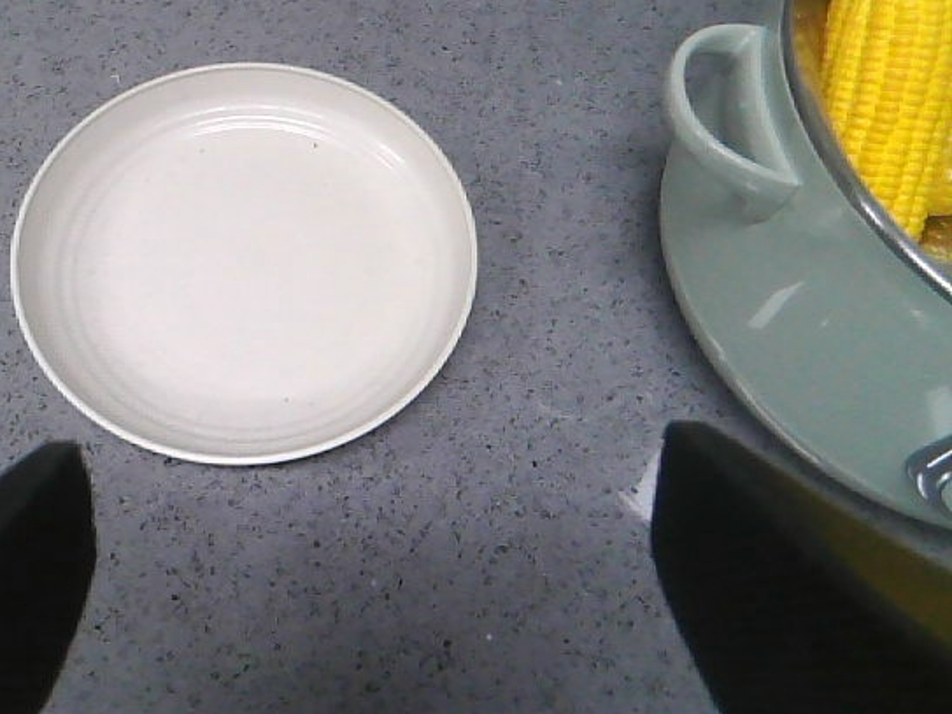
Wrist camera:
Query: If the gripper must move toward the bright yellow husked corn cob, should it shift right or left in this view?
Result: right
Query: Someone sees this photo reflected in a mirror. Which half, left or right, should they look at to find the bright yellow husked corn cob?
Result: left
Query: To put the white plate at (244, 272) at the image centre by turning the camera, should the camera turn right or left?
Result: left
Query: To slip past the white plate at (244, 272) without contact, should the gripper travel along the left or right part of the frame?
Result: right
